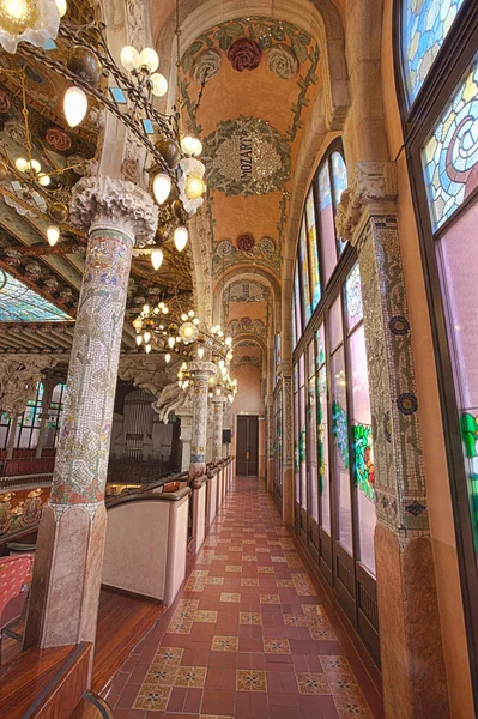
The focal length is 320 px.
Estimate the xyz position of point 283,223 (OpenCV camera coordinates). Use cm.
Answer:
(104, -320, 747)

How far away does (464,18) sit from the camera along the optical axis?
1.62 metres

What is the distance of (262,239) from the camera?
27.6 feet

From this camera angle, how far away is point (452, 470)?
1.71m

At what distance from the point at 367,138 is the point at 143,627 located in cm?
456

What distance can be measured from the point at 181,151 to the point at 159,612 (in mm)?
4130

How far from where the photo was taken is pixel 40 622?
6.17 ft

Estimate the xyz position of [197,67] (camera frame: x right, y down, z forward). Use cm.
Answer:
(-58, -406, 441)

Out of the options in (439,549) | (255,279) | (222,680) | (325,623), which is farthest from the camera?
(255,279)

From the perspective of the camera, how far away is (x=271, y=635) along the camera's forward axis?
275cm

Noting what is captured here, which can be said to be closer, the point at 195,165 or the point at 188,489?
the point at 195,165

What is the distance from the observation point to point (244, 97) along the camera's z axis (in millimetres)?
5051

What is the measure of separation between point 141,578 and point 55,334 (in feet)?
43.6

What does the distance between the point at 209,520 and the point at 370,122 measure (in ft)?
22.5

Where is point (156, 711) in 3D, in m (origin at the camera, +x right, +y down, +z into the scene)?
(-0.50, 2.13, 1.92)

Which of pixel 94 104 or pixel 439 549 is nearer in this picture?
pixel 439 549

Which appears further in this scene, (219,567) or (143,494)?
(219,567)

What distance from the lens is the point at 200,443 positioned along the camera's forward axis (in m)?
7.68

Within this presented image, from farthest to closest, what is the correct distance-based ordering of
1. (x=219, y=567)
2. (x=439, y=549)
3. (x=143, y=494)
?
(x=219, y=567) > (x=143, y=494) > (x=439, y=549)

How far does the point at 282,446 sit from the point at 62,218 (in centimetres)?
675

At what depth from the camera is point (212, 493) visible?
6.96 m

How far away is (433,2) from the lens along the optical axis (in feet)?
6.62

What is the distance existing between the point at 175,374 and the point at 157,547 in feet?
38.0
